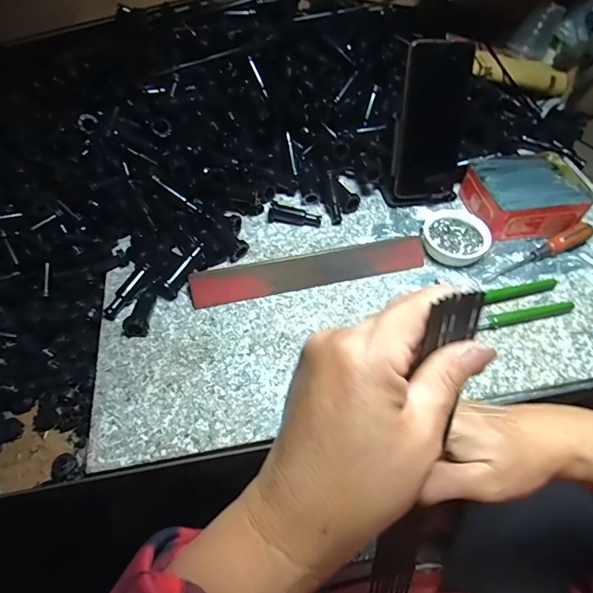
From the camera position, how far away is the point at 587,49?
64.1 centimetres

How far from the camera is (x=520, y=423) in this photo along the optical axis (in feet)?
0.892

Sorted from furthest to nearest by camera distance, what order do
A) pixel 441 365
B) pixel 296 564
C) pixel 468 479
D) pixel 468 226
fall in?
pixel 468 226 > pixel 468 479 > pixel 441 365 > pixel 296 564

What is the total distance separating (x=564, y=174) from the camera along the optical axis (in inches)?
20.37

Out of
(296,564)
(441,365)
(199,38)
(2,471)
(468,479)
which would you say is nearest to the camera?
(296,564)

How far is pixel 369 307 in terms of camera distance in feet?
1.439

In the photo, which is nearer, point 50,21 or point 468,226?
point 468,226

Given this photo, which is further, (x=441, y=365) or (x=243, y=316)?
(x=243, y=316)

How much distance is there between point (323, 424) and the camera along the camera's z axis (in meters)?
0.154

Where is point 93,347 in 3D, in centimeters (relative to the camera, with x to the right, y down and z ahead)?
(-20.2, 5.1, 40.9)

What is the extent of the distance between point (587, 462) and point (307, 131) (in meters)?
0.468

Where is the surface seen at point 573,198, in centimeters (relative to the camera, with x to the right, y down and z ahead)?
(32.9, -11.7, 48.6)

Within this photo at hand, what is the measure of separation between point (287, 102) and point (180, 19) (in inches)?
8.83

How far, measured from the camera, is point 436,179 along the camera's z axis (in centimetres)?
51.7

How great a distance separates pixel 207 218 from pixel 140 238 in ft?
0.267

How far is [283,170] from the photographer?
54.4cm

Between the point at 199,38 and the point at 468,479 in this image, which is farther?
the point at 199,38

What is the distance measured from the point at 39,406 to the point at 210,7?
0.582 metres

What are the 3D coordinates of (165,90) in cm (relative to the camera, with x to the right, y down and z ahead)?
(-16.9, -26.5, 52.7)

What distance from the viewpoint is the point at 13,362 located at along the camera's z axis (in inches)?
15.73

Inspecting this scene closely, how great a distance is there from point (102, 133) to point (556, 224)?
1.829 ft

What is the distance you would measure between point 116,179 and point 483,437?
0.450m

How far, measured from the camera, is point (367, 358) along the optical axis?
15.4 centimetres
